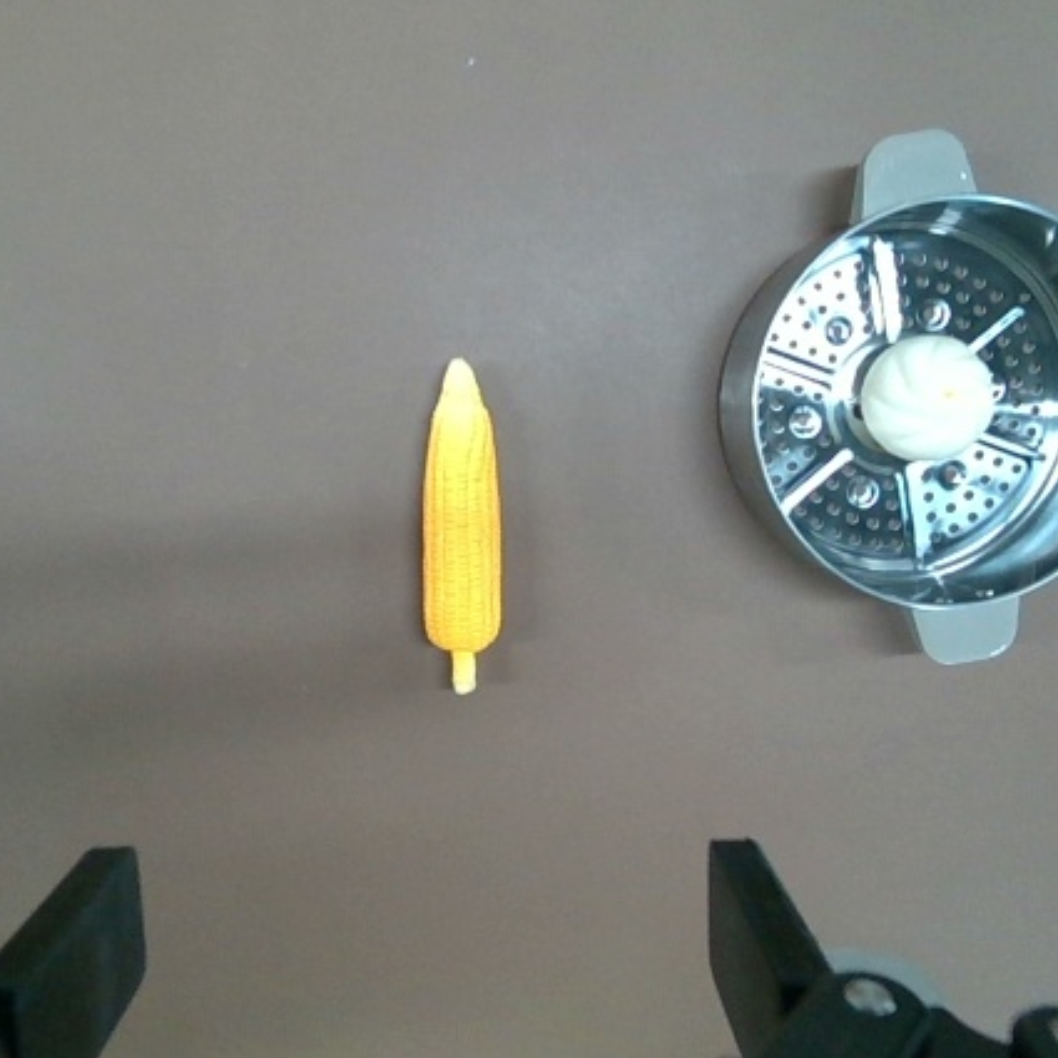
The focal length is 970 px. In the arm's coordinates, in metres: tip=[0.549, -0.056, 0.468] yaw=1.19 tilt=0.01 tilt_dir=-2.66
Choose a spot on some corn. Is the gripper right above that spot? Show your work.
Corn: at (464, 541)
Spot straight below the gripper: (473, 528)
Offset right in the image ≈ -0.006 m
Offset up in the image ≈ -0.008 m
Image right, in the arm's axes = (cos(yaw), sin(yaw)) = (cos(1.19), sin(1.19)) = (0.372, 0.928)
Image up, in the arm's axes = (-sin(yaw), cos(yaw)) = (-0.928, 0.372)
Move = offset right × image right + offset up × image up = -0.006 × (0.372, 0.928) + (-0.008) × (-0.928, 0.372) = (0.005, -0.009) m
New position = tip + move = (0.549, -0.056) + (0.005, -0.009) = (0.554, -0.065) m
Length of the move = √(0.005² + (-0.009)²) = 0.010 m
Lined up (within 0.02 m)? 0.010 < 0.02, so yes
